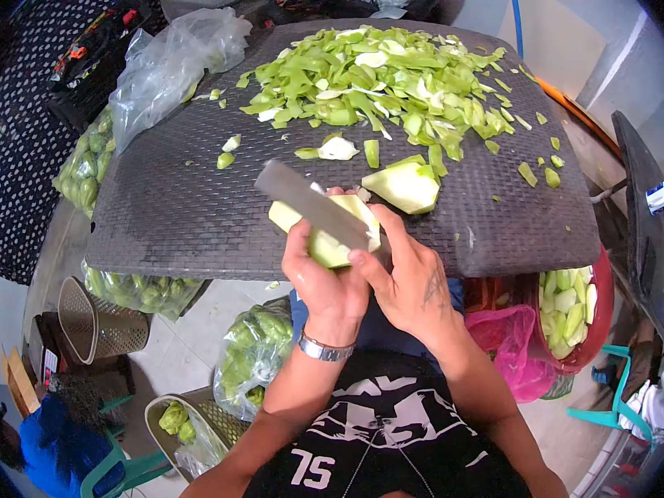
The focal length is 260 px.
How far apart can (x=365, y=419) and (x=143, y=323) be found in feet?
4.027

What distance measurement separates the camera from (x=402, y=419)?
27.8 centimetres

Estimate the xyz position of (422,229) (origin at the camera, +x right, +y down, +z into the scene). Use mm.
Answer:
(135, -29, 367)

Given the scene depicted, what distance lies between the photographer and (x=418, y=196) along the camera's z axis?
34.3 centimetres

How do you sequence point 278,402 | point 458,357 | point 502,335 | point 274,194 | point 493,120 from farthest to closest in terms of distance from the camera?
1. point 502,335
2. point 493,120
3. point 278,402
4. point 458,357
5. point 274,194

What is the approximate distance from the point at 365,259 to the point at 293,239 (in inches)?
2.89

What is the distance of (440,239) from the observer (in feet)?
1.183

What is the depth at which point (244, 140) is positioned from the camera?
1.412 feet

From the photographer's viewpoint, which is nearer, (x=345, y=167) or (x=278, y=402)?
(x=278, y=402)

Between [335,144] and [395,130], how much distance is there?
4.37 inches

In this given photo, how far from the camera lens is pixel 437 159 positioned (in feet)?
1.255

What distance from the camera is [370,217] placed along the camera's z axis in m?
0.278

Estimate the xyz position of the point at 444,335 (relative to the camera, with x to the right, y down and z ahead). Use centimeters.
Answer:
(12.5, 9.6, 25.5)

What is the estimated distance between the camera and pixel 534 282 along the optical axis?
0.483 metres

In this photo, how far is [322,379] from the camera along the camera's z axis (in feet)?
0.940

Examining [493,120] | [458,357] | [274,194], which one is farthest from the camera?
[493,120]

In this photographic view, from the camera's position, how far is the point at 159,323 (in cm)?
102.5

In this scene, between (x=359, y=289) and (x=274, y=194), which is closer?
(x=274, y=194)

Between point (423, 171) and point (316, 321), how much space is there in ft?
0.859

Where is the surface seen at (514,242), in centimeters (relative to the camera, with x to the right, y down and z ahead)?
(30.4, -1.0, 34.8)

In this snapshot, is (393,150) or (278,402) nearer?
(278,402)

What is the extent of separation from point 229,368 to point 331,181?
53.1 cm

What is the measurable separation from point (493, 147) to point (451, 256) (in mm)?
236
